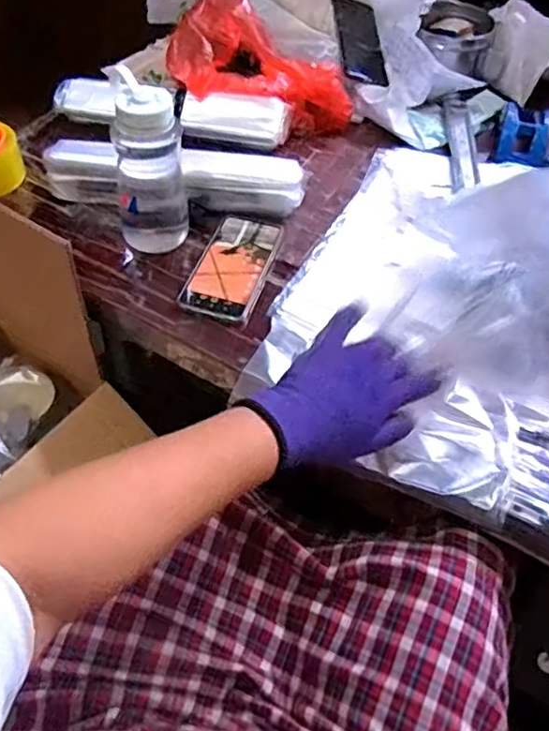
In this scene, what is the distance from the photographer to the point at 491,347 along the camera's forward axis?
50.1cm

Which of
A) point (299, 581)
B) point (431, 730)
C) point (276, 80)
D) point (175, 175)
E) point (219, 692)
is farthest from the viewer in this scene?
point (276, 80)

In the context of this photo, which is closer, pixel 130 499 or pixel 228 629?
pixel 130 499

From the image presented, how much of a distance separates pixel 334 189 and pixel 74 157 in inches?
13.41

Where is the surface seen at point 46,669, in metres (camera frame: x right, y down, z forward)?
(-0.188, 0.250, 0.503)

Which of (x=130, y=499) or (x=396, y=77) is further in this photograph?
(x=396, y=77)

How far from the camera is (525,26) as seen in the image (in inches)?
36.73

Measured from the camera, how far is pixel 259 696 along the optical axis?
0.528 metres

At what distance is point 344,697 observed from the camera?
499 mm

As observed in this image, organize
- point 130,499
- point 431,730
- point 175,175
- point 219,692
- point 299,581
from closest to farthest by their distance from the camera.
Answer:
point 130,499 → point 431,730 → point 219,692 → point 299,581 → point 175,175

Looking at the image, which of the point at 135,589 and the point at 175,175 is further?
the point at 175,175

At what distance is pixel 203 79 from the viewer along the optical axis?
820 mm

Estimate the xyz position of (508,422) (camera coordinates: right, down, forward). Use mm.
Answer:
(218, 53, 576)

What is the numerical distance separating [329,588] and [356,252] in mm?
377

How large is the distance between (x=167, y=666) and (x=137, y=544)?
0.653 feet

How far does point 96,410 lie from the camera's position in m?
0.745

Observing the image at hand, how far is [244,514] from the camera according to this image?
58.9cm

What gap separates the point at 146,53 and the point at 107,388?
0.600 meters

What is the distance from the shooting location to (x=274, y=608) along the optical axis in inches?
22.66

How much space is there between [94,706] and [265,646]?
0.155m

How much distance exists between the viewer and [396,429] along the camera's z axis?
50.4cm

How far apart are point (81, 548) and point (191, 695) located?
23.6cm

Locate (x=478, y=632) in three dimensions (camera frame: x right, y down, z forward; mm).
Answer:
(165, 215, 505)
